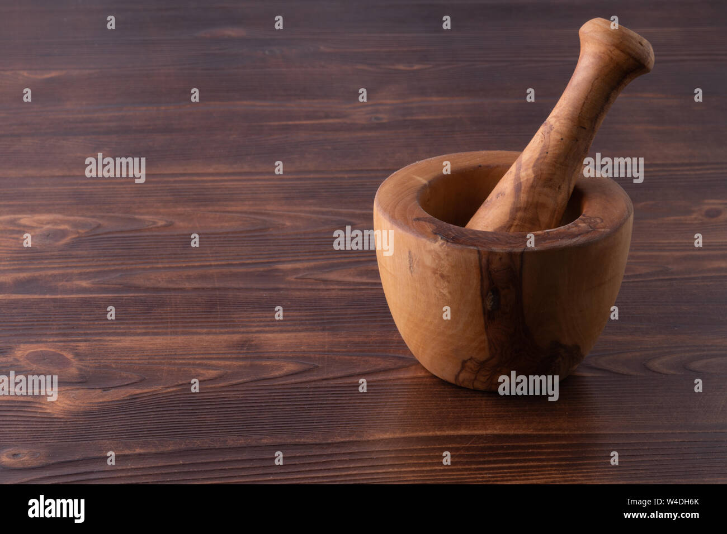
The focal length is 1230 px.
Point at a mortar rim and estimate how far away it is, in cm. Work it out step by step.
Pixel: (500, 239)
Edges: (376, 196), (631, 218)
Size in pixels = sqrt((631 - 376)^2 + (218 - 196)^2) = 256 px
Real size: about 11.7 cm
Distance from the camera = focal length * real size / size in pixels = 1230 * 11.7 / 256 = 56.2 cm
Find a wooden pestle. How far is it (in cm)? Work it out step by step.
Pixel: (566, 133)
Edges: (504, 230), (629, 29)
Size in pixels = sqrt((629 - 504)^2 + (230 - 29)^2) = 237 px
Real size: about 11.2 cm
Distance from the camera = focal length * real size / size in pixels = 1230 * 11.2 / 237 = 58.1 cm
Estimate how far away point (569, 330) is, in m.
0.57
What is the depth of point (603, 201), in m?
0.58
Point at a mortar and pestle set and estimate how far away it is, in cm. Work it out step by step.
Pixel: (499, 230)
Edges: (435, 372), (632, 33)
Size in pixels = sqrt((632 - 435)^2 + (372 - 33)^2) = 392 px
Real size: about 18.3 cm
Distance from the camera = focal length * real size / size in pixels = 1230 * 18.3 / 392 = 57.4 cm
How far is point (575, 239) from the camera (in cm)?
54.3
